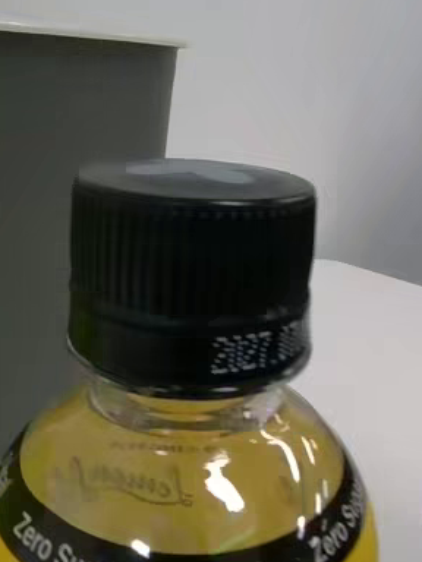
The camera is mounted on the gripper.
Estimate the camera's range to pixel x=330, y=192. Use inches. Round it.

29 in, roughly.

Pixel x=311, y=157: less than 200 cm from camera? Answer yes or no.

yes

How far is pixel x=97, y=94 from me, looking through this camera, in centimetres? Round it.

About 24 cm.

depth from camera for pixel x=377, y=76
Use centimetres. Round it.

It's 74 cm away.

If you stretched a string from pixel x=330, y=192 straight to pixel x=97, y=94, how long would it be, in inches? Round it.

It comes to 21 in.

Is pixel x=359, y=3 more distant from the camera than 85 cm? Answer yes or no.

no

